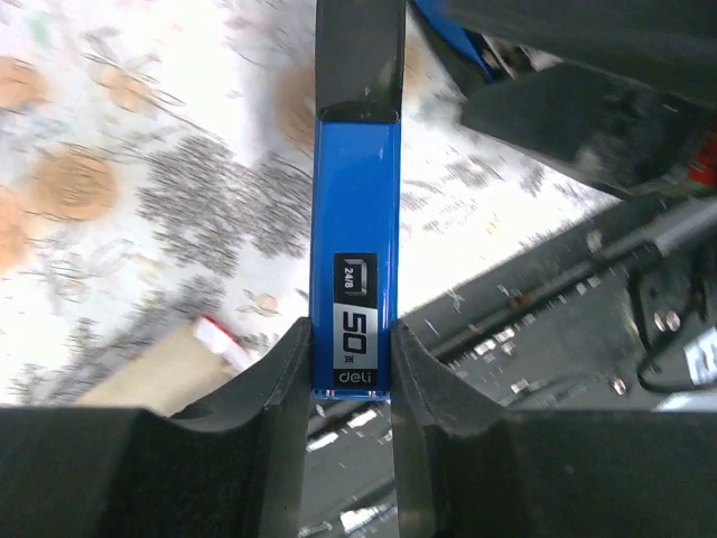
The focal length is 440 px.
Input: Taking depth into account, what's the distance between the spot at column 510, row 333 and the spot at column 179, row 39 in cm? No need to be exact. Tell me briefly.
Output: About 22 centimeters.
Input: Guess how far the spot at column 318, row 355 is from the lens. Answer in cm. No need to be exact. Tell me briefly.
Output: 13 centimeters.
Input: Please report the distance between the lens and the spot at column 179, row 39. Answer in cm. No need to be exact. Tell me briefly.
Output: Somewhere near 17 centimeters.
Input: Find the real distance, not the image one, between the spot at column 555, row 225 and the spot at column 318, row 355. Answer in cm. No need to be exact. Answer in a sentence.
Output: I'd say 19 centimeters.
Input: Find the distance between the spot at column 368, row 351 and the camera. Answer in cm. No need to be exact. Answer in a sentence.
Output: The depth is 13 centimeters.
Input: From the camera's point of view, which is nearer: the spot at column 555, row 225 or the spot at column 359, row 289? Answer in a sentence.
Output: That's the spot at column 359, row 289.
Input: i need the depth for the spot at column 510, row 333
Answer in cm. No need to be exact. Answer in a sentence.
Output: I'd estimate 26 centimeters.
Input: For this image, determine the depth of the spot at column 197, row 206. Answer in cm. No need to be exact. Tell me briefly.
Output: 19 centimeters from the camera.
